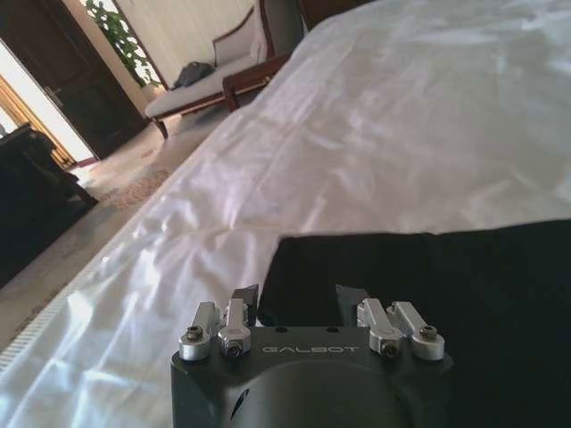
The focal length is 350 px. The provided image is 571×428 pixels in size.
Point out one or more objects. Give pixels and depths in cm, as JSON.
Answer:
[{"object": "shirt", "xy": [428, 277], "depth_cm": 30.6}]

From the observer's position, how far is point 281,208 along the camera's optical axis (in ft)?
1.550

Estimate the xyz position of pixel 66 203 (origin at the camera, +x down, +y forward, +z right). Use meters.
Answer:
(-0.116, 3.140, -1.954)

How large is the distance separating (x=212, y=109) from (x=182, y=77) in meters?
0.558

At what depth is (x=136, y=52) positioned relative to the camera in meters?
4.449

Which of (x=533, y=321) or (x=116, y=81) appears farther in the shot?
(x=116, y=81)

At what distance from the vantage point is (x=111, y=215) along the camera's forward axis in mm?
2763

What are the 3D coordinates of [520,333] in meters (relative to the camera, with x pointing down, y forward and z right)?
(0.081, 0.241, 0.166)

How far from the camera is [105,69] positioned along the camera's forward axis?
447.9 cm

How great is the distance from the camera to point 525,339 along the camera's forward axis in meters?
0.237

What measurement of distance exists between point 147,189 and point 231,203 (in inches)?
99.48

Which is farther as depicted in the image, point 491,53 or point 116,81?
point 116,81

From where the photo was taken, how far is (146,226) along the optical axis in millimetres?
613

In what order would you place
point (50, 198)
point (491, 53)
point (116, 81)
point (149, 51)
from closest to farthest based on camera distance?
point (491, 53) → point (50, 198) → point (149, 51) → point (116, 81)

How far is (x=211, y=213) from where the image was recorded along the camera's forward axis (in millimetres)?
548

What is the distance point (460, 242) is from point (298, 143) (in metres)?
0.334

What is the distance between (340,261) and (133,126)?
503.5 cm

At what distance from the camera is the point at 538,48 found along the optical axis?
19.79 inches
